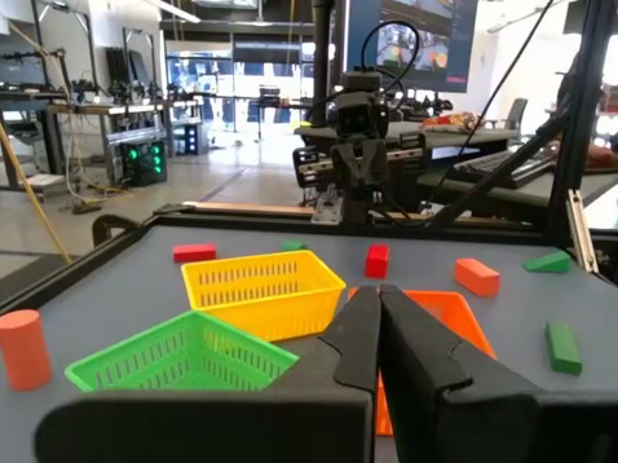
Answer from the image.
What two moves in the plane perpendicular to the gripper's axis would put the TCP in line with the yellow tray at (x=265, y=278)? left: 97 mm; down: 165 mm
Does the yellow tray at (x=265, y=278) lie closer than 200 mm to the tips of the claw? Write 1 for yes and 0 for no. 0
